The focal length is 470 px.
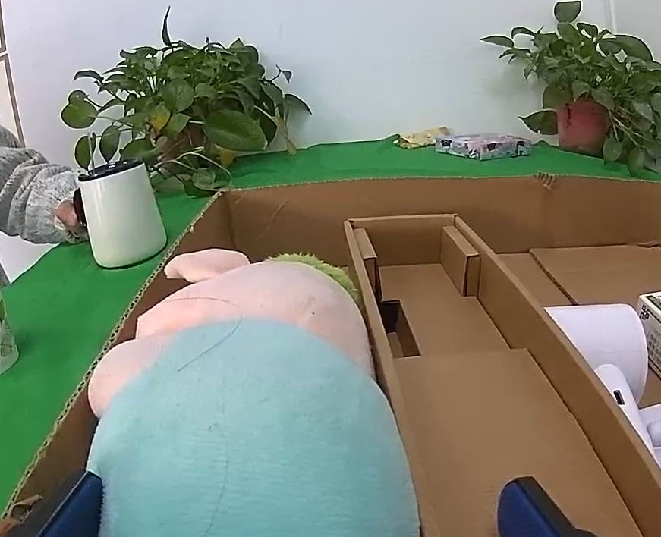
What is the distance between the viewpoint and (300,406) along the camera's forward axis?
0.325 feet

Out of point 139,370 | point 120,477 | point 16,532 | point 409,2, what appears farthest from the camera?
point 409,2

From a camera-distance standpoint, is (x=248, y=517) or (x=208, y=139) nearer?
(x=248, y=517)

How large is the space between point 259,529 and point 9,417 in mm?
260

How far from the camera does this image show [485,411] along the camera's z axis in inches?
6.26

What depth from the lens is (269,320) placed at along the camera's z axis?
14.0 centimetres

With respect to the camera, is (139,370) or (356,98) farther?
(356,98)

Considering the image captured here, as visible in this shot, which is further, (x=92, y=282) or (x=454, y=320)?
(x=92, y=282)

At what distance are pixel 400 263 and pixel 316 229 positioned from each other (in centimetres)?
9.6

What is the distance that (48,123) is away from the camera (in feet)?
3.379

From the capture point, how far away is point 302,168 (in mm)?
828

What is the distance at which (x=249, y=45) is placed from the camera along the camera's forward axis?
0.980 meters

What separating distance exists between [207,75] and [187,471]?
85.7cm

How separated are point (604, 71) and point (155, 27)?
39.28 inches

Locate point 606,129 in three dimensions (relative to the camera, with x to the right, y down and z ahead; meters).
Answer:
(0.593, -0.322, 0.856)

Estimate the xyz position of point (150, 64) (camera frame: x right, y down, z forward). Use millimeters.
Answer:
(-359, -438, 857)

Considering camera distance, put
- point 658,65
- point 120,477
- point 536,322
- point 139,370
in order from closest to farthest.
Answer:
point 120,477 → point 139,370 → point 536,322 → point 658,65

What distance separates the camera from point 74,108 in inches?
27.18

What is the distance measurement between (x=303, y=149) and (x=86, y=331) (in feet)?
2.605

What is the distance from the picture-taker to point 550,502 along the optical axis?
88 mm

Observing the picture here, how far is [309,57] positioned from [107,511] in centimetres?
108.3

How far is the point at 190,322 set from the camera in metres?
0.147

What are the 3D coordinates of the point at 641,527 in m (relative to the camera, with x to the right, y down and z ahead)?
(0.095, 0.071, 0.100)
